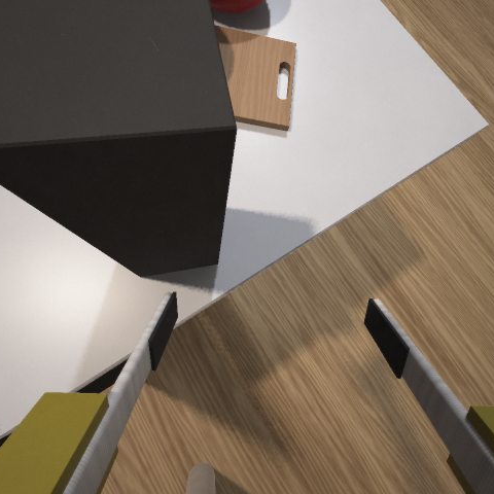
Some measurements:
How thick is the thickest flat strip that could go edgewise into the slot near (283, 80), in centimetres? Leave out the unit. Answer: 1.5
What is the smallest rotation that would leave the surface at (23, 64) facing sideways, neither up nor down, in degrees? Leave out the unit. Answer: 90
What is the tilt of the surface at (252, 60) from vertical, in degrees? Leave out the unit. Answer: 90
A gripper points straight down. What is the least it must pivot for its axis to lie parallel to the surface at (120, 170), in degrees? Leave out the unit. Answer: 0
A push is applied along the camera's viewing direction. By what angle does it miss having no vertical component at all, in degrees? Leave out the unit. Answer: 73
